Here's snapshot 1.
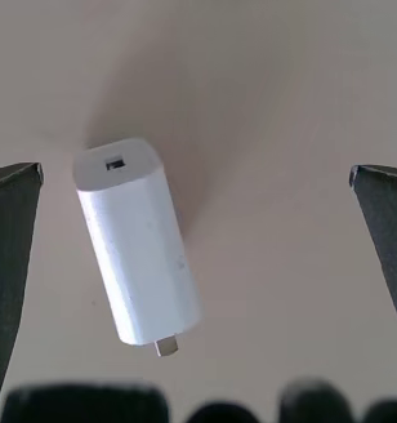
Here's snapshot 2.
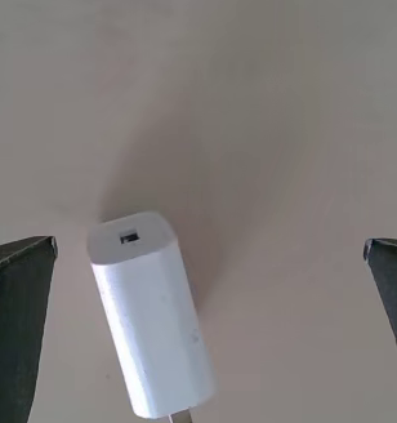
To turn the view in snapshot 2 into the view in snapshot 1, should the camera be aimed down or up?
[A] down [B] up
[A] down
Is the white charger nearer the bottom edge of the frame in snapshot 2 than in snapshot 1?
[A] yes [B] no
[A] yes
